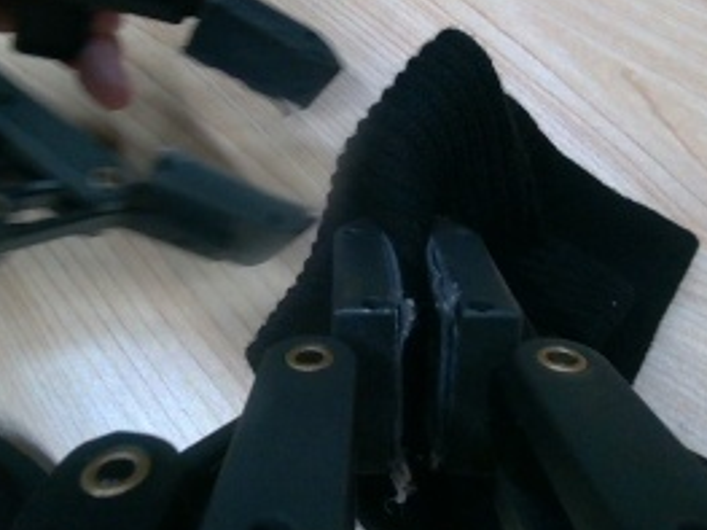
(1) How far back from the lens is the black ribbed sock at (525, 213)?
Solution: 118 mm
(2) Distance of the point at (270, 63) from the lens?
Solution: 166 mm
(3) So how far away from us is the point at (47, 184) in this picture?
Solution: 108 mm
(4) is the point at (159, 76) behind the point at (310, 44) depth-wise
Solution: yes
(5) In terms of distance to the camera, which is greater: the point at (504, 173) or the point at (342, 103)?
Solution: the point at (342, 103)
(6) i need the depth for the point at (256, 232)
Solution: 130 mm
